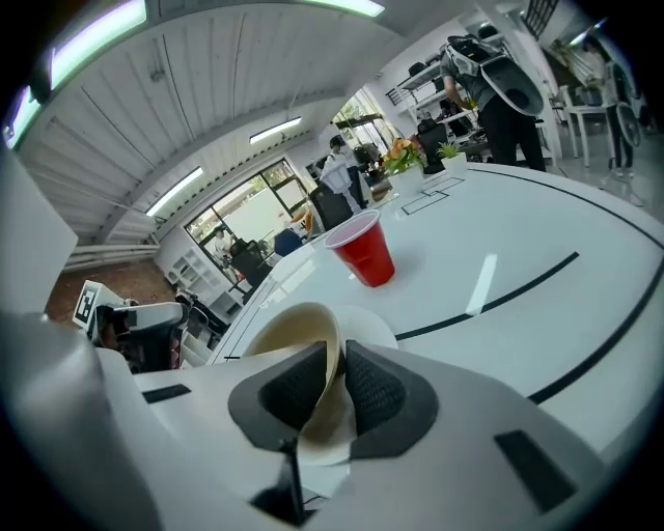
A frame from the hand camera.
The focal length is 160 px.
range delta the spot at pixel 457,248 minus the spot at pixel 436,339: 0.06 m
more distant: the spot at pixel 399,268 or the spot at pixel 283,220: The spot at pixel 283,220
sensor-to-spot at pixel 453,290 distance: 0.12 m
the spot at pixel 412,324 camera range: 0.13 m
lens-to-spot at pixel 306,166 distance: 4.03 m
